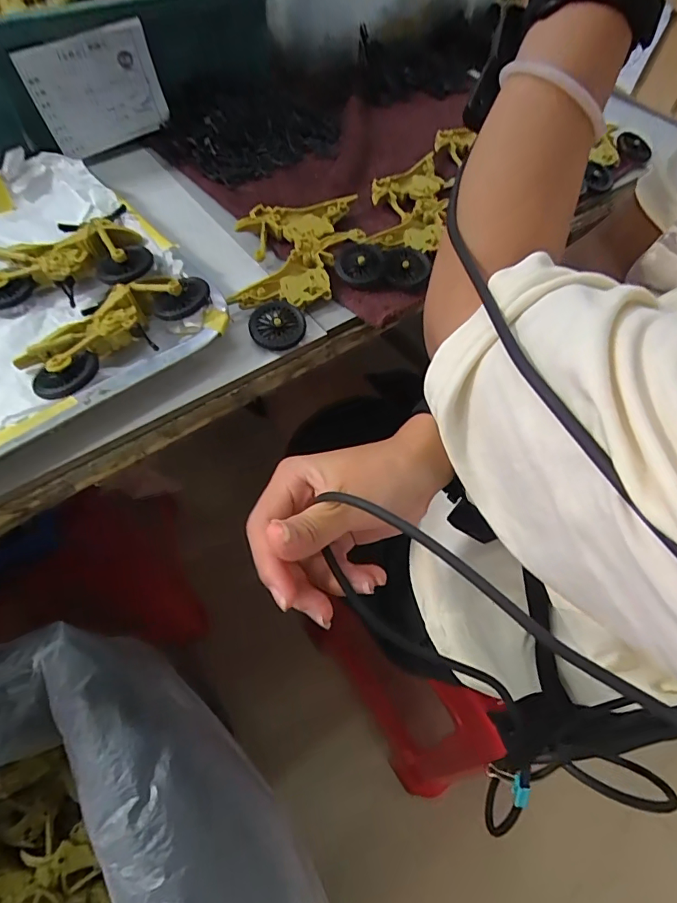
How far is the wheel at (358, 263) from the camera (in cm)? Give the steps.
Edges: (333, 266), (383, 266)
Actual span ≈ 3.8 cm
Span in pixels = 383 - 333 = 50 px
Focal length ≈ 460 px
Depth = focal length · actual span / span in pixels = 460 · 3.8 / 50 = 35.0 cm
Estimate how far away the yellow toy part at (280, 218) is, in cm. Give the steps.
Edges: (255, 235), (354, 194)
Actual span ≈ 8.6 cm
Span in pixels = √((354 - 255)² + (235 - 194)²) = 107 px
Depth = focal length · actual span / span in pixels = 460 · 8.6 / 107 = 37.0 cm
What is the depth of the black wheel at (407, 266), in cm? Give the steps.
Edges: (384, 269), (431, 269)
Actual span ≈ 3.6 cm
Span in pixels = 431 - 384 = 47 px
Depth = focal length · actual span / span in pixels = 460 · 3.6 / 47 = 35.2 cm
